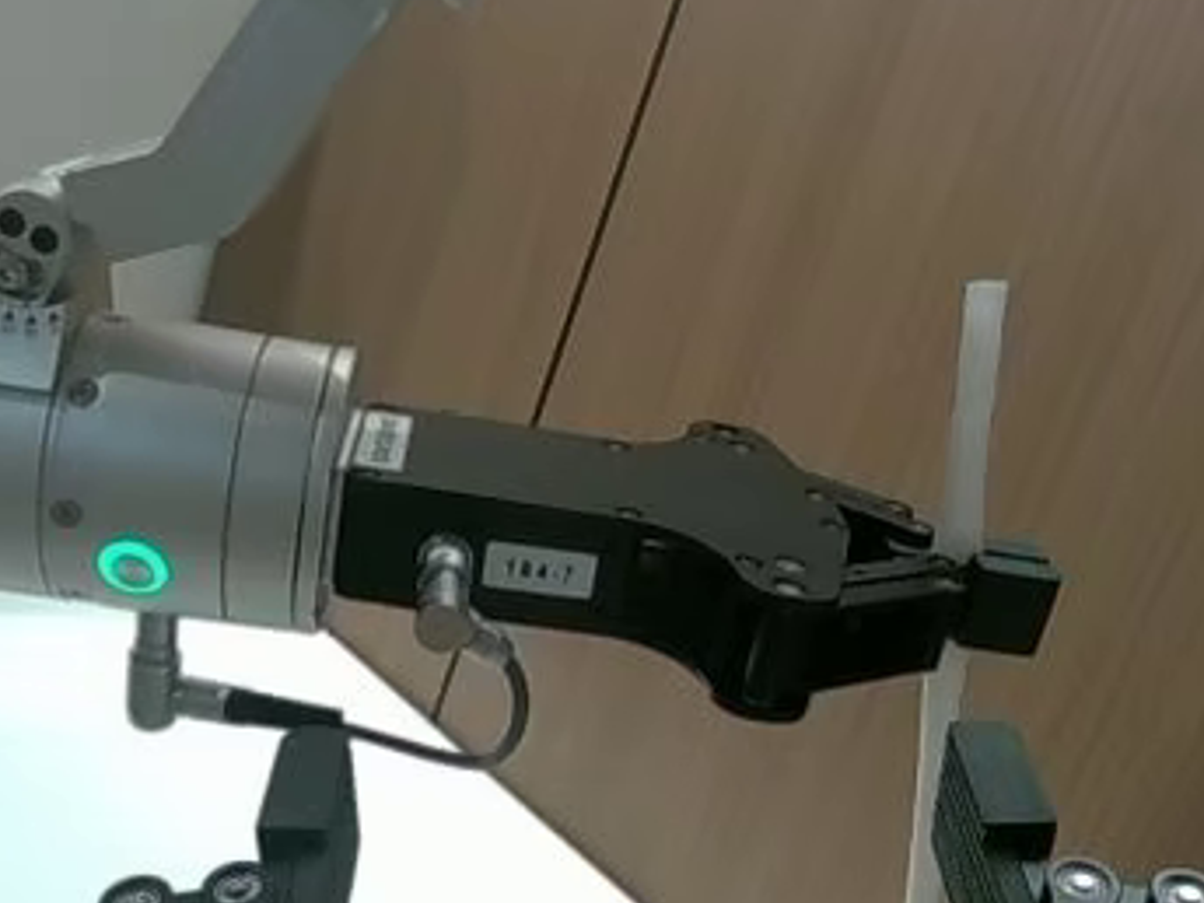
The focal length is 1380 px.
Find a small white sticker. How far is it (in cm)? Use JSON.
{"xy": [547, 572], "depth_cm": 26.0}
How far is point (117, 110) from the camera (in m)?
1.135
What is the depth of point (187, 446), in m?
0.249
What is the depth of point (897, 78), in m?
0.621
